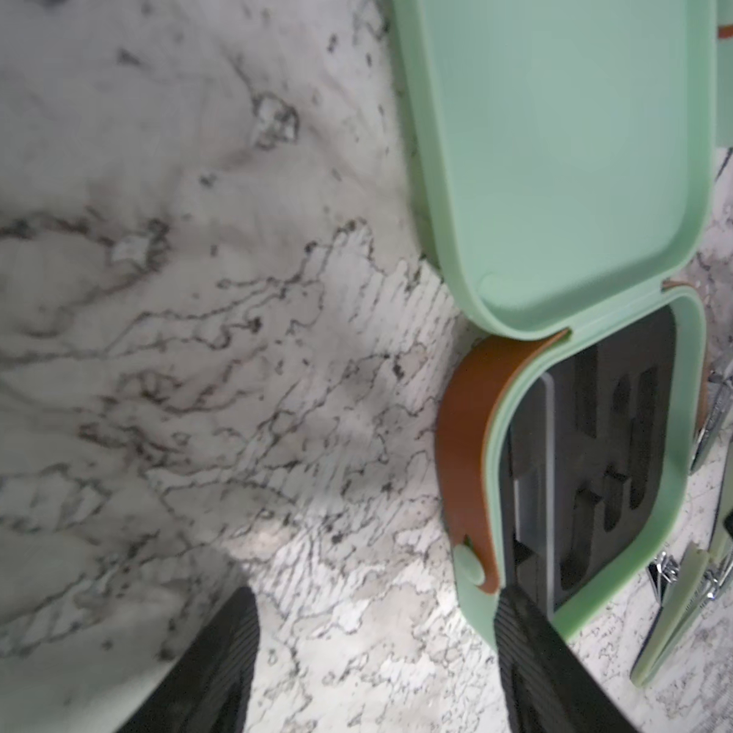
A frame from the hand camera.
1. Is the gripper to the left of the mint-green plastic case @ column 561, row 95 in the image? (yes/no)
Yes
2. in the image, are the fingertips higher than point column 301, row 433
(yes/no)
No
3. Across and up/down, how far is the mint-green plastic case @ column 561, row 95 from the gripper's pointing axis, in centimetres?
Right: 4.4 cm, then up: 9.9 cm
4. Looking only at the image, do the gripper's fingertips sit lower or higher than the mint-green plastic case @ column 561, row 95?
Lower
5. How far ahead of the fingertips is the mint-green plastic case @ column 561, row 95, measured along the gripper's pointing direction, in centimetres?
4.8 cm
